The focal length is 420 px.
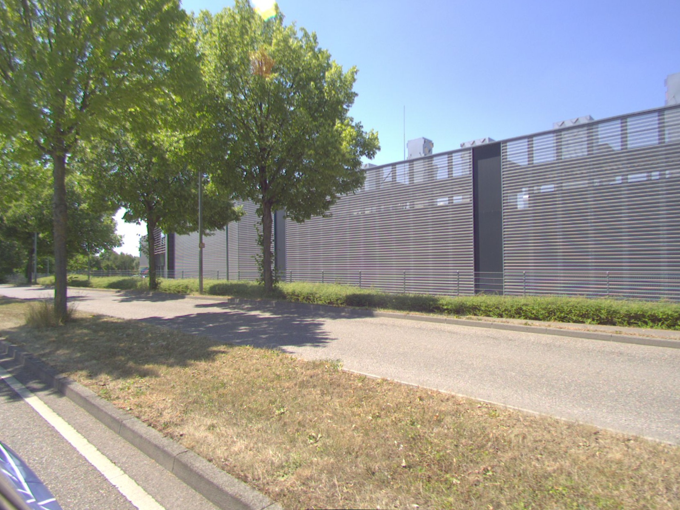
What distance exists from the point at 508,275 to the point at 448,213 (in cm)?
451

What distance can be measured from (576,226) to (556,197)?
1504mm

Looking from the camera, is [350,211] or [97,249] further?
[97,249]

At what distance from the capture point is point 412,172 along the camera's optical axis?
79.3 feet

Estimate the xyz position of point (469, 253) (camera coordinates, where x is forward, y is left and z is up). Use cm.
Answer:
(2168, -669, 9)

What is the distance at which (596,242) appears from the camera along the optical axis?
1768 centimetres

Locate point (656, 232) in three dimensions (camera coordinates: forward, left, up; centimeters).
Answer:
(1627, -1234, 86)

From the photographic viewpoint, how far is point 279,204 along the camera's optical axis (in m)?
15.4

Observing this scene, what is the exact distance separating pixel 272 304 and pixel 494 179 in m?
13.6

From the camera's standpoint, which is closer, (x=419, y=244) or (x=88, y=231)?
(x=419, y=244)

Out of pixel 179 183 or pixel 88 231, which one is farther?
pixel 88 231

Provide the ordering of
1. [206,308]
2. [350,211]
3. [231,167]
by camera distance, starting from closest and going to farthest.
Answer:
1. [206,308]
2. [231,167]
3. [350,211]

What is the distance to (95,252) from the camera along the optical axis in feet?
116

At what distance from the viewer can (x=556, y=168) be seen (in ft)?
61.6

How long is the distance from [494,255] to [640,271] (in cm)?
608

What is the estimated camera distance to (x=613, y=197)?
680 inches

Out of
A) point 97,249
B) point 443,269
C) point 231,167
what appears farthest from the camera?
point 97,249

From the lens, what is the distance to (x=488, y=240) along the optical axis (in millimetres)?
21026

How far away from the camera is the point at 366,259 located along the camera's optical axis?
26569 millimetres

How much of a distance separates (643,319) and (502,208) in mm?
10921

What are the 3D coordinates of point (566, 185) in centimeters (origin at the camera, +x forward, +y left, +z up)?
(1852, -1000, 298)

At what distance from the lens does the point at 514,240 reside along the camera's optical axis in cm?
2006

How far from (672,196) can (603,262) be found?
11.2 feet
